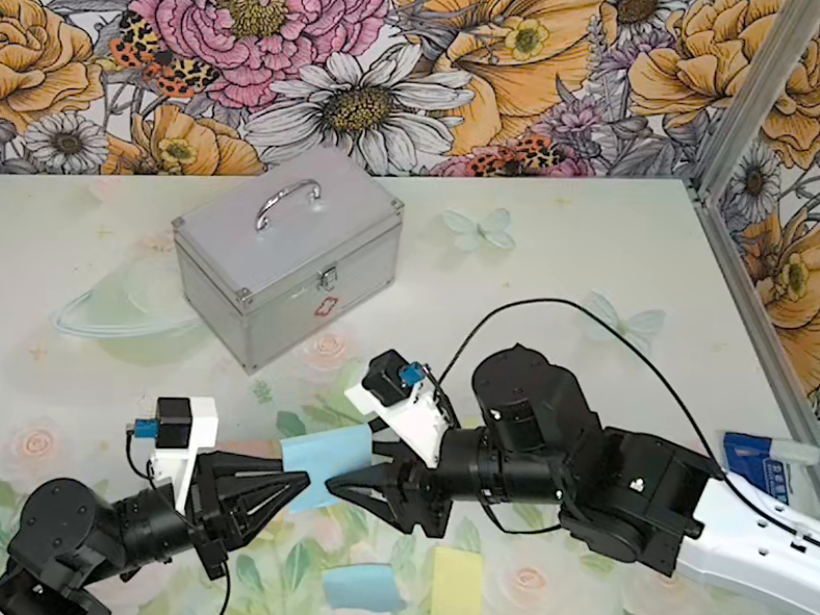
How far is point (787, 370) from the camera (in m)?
1.081
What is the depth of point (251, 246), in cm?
96.2
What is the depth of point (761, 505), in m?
0.504
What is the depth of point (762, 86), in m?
1.122
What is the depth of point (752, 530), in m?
0.496
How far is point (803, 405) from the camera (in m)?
1.049
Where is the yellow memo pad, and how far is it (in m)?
(458, 592), 0.851 m
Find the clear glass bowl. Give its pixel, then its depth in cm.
(146, 314), 108.0 cm
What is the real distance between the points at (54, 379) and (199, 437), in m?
0.463
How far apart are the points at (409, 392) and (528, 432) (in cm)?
9.3
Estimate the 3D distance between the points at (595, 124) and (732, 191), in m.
0.247
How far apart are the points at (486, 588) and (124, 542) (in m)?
0.423
